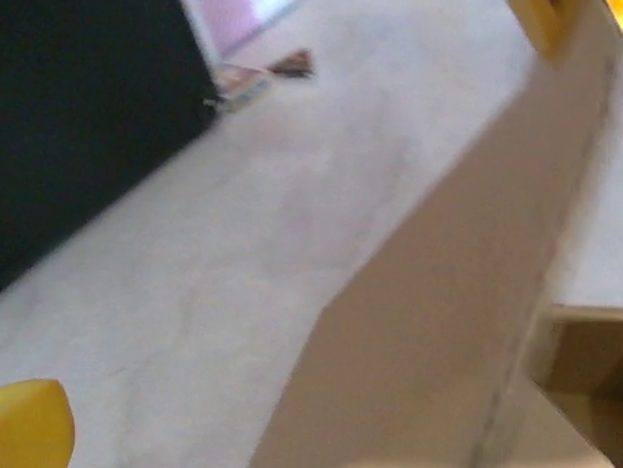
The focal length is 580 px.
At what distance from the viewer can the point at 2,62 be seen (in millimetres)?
405

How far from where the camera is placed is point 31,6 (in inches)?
16.11

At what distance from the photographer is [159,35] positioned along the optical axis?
49.6 cm

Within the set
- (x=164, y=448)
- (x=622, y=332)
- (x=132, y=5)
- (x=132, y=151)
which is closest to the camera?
(x=622, y=332)

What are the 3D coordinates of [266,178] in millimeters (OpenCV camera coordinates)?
(-38, -48, 492)

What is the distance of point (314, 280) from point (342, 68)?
0.312 meters

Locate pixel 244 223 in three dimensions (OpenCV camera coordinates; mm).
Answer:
(-51, -9, 451)

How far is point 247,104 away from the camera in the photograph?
1.981ft

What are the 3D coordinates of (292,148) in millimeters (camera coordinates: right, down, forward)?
(-17, -77, 517)

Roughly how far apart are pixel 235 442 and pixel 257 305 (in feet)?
0.308

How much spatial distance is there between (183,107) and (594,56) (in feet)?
1.601

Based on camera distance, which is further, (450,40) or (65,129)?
(450,40)

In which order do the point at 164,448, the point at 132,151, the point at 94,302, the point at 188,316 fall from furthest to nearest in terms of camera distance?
the point at 132,151 > the point at 94,302 > the point at 188,316 > the point at 164,448

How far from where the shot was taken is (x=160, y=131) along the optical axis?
52.8 centimetres

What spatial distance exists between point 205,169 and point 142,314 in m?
0.168

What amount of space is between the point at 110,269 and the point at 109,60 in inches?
6.58

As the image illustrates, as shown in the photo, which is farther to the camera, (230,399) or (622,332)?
(230,399)

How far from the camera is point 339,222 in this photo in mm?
423

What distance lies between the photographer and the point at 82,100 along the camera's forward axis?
1.510ft

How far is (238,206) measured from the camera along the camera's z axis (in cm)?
47.2

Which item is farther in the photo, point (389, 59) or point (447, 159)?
point (389, 59)

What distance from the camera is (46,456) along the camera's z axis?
0.093 metres

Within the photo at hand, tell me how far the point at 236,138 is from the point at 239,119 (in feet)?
0.123
